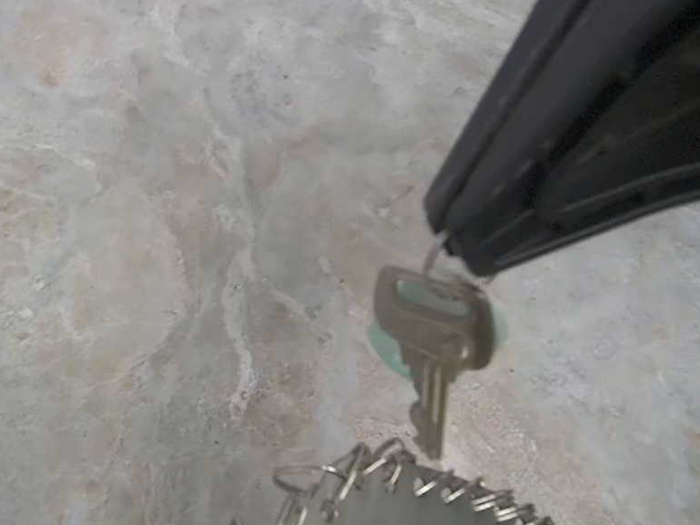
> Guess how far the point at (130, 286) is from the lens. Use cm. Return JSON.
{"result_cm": 26.7}
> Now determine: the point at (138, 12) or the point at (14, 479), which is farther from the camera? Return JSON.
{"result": "point at (138, 12)"}
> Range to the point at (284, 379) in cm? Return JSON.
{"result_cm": 25.6}
